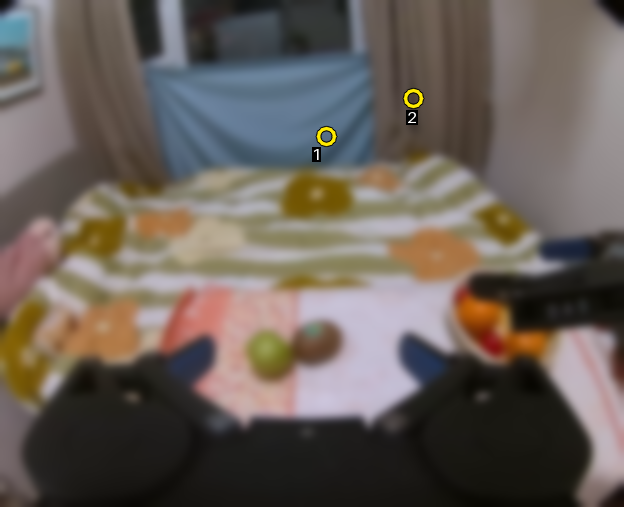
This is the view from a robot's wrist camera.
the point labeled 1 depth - 140.9 cm
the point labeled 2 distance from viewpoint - 104.1 cm
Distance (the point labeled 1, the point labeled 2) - 51.6 cm
